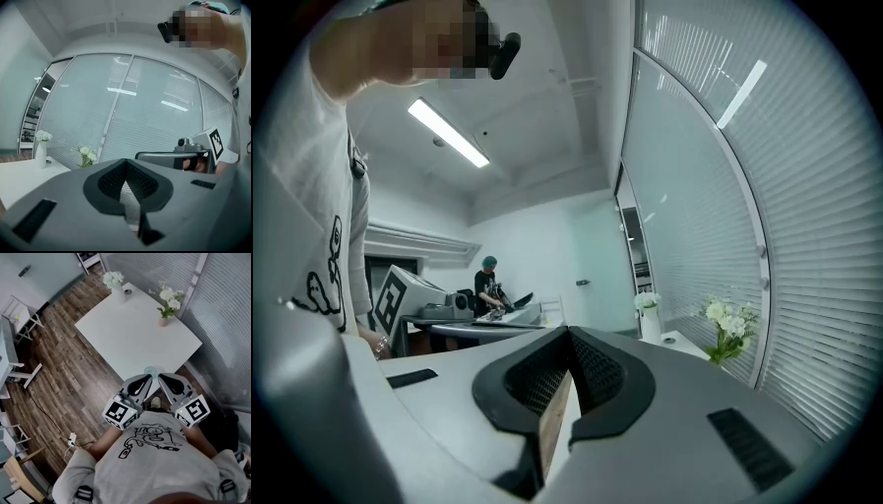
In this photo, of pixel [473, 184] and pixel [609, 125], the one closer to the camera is pixel [609, 125].
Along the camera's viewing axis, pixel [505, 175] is 2.60 meters out.
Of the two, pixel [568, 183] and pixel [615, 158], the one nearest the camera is pixel [615, 158].
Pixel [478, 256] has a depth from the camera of 2.88 meters.
